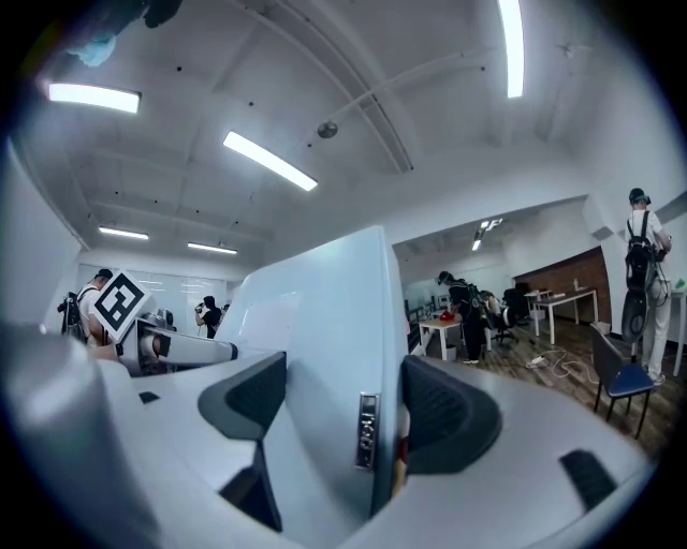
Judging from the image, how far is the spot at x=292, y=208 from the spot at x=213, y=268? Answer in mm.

Approximately 3186 mm.

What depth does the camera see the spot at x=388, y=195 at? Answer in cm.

Approximately 270.7 cm.

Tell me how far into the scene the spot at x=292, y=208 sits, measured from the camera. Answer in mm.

Approximately 3765 mm.

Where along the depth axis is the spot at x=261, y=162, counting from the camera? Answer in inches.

Approximately 58.0 in.

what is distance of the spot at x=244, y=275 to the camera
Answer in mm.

Approximately 4989 mm.

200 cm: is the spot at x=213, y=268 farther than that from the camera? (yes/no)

Yes.

